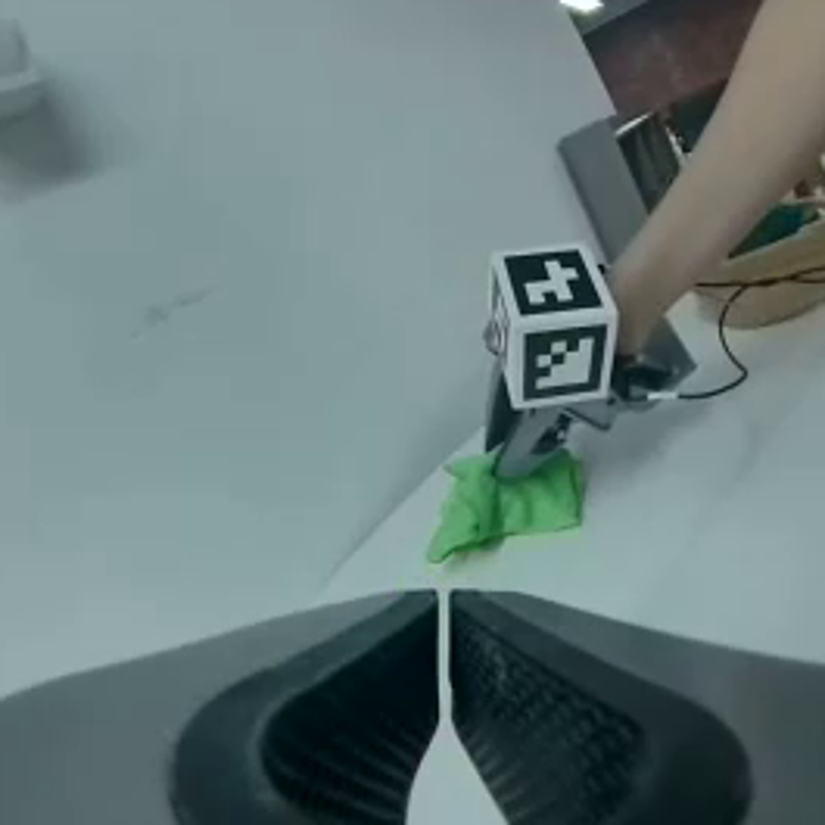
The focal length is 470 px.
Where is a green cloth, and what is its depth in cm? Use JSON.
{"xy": [487, 509], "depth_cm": 39.5}
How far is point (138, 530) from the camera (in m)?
0.34
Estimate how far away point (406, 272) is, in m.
0.63
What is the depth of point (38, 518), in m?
0.28
